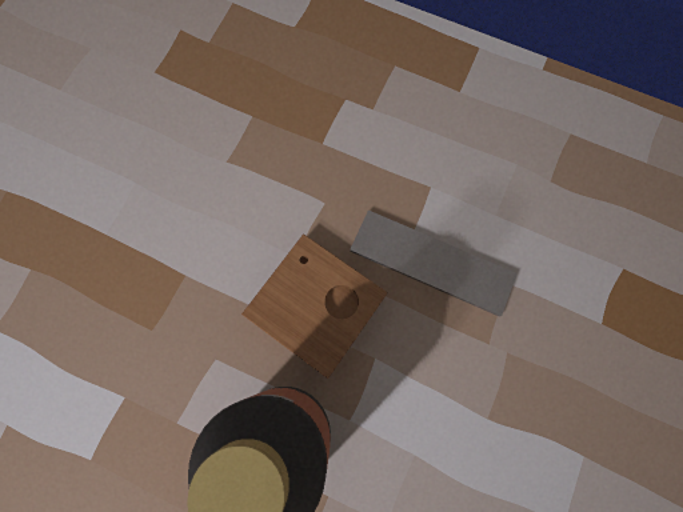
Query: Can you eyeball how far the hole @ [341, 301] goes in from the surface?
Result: 0.6 centimeters
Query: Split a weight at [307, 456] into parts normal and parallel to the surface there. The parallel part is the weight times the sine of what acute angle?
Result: 58°
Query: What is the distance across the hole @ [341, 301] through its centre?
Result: 2.0 centimeters
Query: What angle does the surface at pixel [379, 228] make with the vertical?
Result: 90°
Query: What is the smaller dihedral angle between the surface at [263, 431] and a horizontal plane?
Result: 58°
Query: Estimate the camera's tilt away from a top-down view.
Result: 14°
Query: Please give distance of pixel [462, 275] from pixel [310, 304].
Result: 9.4 centimeters
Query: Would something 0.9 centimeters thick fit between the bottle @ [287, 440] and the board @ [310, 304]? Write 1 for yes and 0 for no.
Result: 1
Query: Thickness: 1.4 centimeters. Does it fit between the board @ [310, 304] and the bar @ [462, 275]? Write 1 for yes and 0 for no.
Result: 0
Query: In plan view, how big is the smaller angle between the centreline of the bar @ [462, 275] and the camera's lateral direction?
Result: 24°
